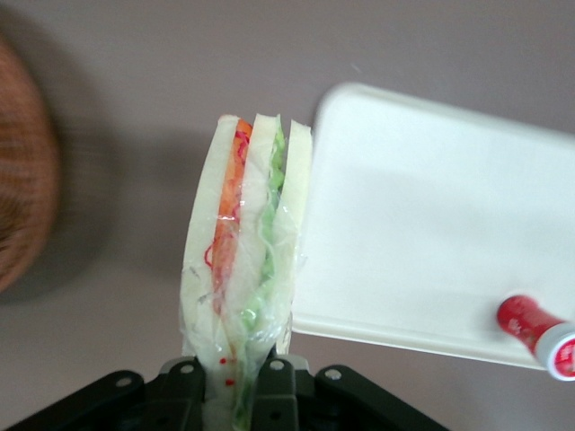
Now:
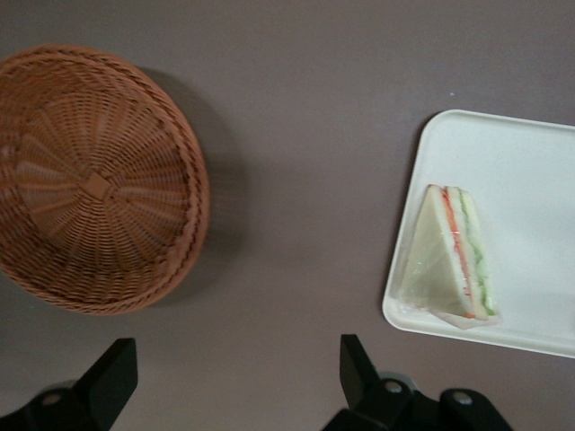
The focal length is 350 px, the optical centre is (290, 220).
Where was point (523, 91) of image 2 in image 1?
[431, 71]
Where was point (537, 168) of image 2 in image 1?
[443, 158]
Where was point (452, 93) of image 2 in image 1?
[357, 67]
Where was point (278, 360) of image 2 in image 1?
[157, 367]
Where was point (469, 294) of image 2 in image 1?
moved
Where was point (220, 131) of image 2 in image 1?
[79, 88]
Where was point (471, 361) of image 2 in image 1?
[371, 364]
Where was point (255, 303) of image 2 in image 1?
[128, 301]
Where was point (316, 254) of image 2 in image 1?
hidden
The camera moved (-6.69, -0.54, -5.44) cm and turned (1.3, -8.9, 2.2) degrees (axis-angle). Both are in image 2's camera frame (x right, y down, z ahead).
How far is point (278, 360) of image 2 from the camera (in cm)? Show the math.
Same point in image 1: (157, 367)
Lens distortion: small
Without the rotation = (157, 367) rotated by (-1.3, 8.9, -2.2) degrees = (221, 374)
Disparity in x = 221 − 278 = -57 px
Pixels from centre = 221 − 290 = -69 px
Depth = (focal length × move right − pixels from centre × move ahead) / disparity = (350 × (-6.69) − (-69) × (-5.44)) / (-57) = (-2341.5 − 375.36) / (-57) = -2716.86 / (-57) = 47.7 cm
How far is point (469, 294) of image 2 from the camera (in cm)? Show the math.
Same point in image 1: it moved, so can't triangulate
Depth by eye ≈ 31.5 cm
